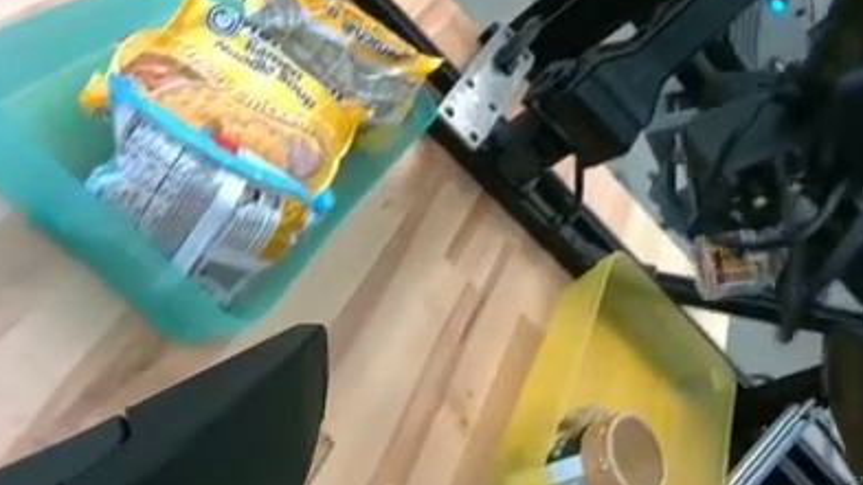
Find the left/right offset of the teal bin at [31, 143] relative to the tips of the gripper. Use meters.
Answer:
left by 0.236 m
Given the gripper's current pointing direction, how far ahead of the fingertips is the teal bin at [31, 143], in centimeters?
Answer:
22.3 cm
